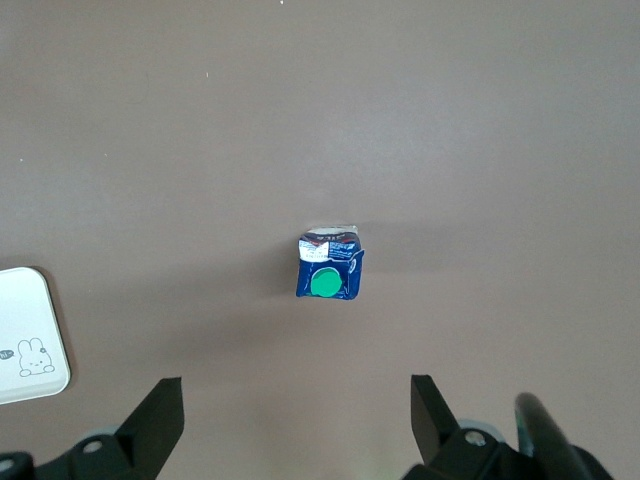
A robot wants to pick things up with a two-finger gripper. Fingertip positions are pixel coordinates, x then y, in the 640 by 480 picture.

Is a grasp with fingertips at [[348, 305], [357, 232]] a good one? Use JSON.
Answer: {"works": true}

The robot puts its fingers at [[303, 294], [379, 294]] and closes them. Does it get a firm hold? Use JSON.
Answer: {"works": false, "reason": "slips"}

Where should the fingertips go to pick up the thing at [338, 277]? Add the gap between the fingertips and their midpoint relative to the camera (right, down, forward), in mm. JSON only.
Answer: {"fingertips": [[290, 265], [367, 270]], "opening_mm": 89, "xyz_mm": [8, 31, 454]}

